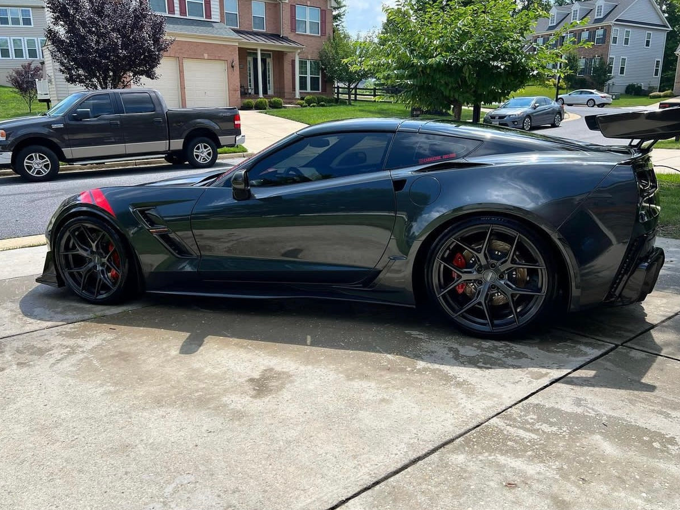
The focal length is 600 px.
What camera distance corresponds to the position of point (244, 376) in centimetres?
333

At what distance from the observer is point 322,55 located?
34692 millimetres

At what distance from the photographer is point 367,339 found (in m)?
3.81

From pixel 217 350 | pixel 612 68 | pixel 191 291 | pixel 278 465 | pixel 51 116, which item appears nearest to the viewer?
pixel 278 465

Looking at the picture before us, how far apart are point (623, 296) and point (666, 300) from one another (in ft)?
3.72

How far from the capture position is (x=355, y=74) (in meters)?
32.8

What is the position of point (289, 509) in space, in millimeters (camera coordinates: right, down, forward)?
(-190, 954, 2239)

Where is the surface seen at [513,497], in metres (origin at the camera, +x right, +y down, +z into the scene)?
(0.66, 0.92, 2.27)

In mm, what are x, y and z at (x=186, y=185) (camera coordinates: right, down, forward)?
(-1131, -512, 4411)

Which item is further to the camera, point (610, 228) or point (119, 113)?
point (119, 113)

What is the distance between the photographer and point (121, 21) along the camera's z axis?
1762 cm

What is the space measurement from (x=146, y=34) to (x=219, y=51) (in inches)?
434

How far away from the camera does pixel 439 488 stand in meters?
2.33

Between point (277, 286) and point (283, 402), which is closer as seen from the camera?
point (283, 402)

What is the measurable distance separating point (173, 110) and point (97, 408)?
11047mm

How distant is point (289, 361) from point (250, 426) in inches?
29.2

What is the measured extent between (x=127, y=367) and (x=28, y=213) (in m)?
6.30

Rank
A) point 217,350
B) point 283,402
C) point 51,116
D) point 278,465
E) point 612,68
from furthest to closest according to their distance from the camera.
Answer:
point 612,68, point 51,116, point 217,350, point 283,402, point 278,465

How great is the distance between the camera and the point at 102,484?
2.40 m

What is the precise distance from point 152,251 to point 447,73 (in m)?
5.71

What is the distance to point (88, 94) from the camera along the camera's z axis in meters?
12.4

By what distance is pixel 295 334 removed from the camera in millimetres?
3930

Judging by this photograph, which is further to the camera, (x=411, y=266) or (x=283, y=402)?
(x=411, y=266)
